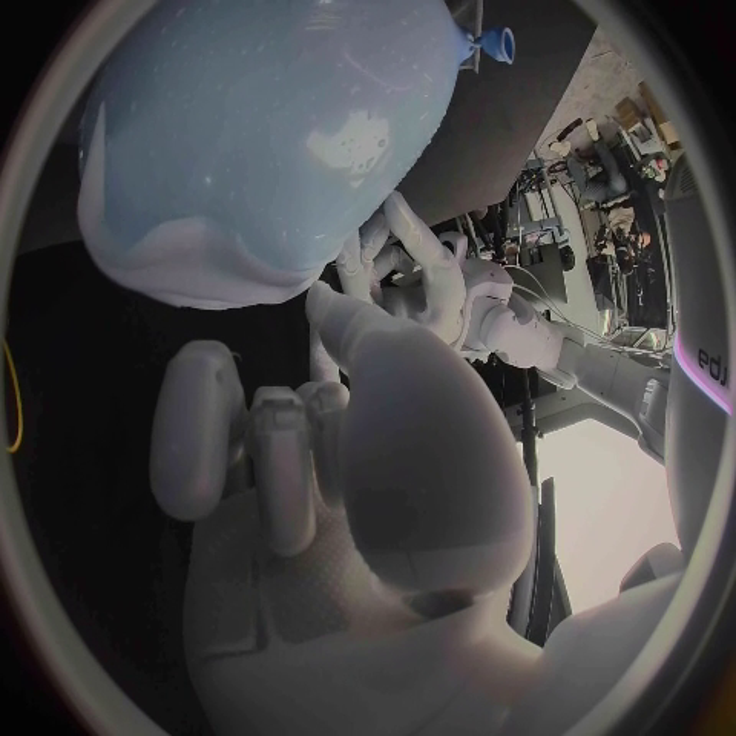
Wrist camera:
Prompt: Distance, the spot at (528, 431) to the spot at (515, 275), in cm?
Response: About 99 centimeters.

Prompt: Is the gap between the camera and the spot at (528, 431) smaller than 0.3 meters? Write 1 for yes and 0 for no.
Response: 0

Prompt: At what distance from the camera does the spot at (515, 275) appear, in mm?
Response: I'd estimate 1078 millimeters.

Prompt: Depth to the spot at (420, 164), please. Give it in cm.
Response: The camera is 28 centimeters from the spot at (420, 164).

